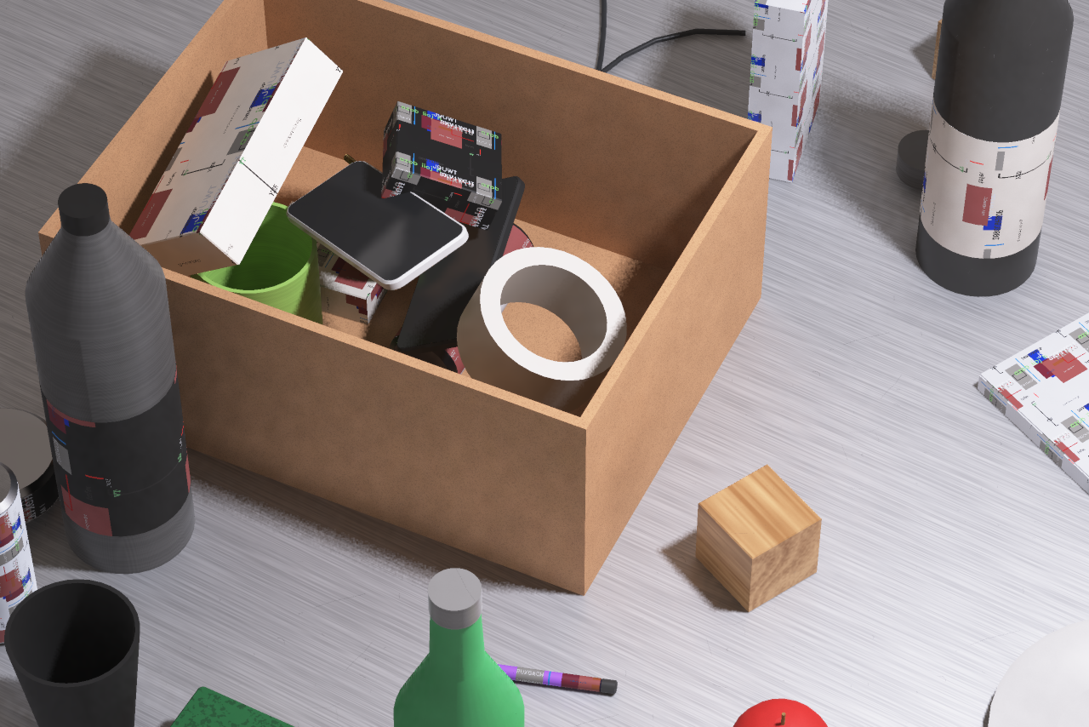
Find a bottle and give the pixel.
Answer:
(110,391)

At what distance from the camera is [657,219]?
2409 mm

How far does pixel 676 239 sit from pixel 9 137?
51.8cm

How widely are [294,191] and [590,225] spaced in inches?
8.85

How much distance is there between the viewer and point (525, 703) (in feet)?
7.19

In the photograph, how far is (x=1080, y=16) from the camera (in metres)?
2.63

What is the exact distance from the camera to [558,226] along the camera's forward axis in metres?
2.46

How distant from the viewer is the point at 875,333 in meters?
2.41

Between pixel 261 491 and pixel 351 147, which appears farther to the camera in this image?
pixel 351 147

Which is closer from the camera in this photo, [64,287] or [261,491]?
[64,287]

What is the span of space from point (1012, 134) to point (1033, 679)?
0.38 meters

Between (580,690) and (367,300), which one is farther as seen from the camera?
(367,300)

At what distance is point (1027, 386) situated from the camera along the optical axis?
2.35 metres

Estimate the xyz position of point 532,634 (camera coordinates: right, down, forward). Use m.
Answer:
(-0.008, 0.178, 2.228)

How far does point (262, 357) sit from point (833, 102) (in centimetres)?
56.3

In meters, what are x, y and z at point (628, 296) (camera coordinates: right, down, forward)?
(0.060, -0.048, 2.426)

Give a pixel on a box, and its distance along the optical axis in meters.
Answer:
[236,157], 2.258 meters

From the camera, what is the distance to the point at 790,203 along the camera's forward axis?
2.49 metres

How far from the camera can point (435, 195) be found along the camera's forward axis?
7.563 ft
